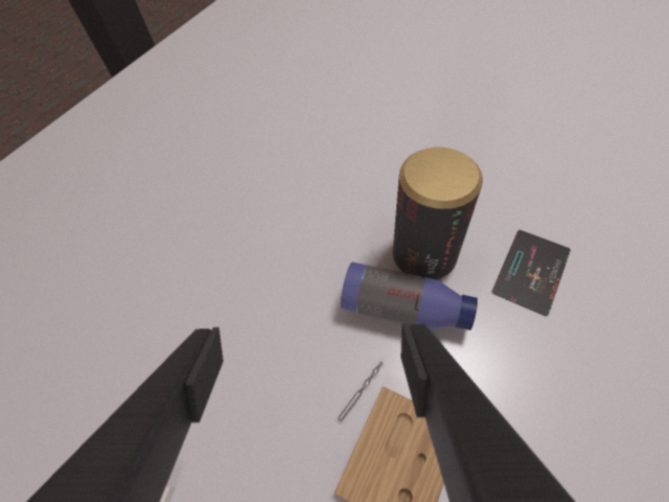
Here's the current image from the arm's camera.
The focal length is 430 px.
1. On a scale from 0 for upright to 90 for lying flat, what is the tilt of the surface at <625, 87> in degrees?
90°
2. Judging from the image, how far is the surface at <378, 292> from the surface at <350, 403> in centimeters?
9.7cm
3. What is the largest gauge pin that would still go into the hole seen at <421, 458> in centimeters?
0.7cm
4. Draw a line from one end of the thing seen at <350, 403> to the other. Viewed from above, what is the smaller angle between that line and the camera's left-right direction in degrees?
52°
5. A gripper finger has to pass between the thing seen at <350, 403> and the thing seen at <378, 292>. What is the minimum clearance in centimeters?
3.7cm
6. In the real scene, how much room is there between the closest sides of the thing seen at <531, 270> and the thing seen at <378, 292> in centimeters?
3.4cm
